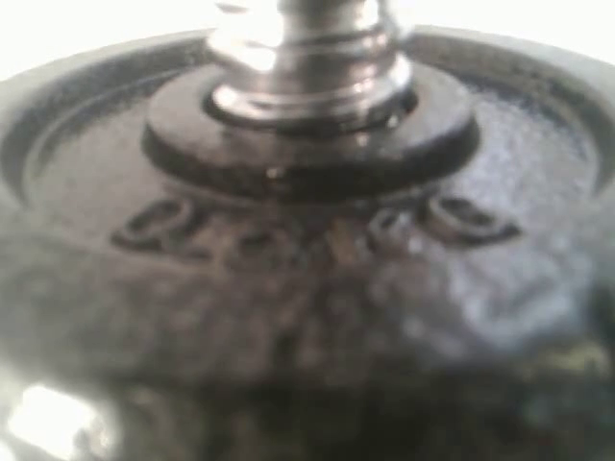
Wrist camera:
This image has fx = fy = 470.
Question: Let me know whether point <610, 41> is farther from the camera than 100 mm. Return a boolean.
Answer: True

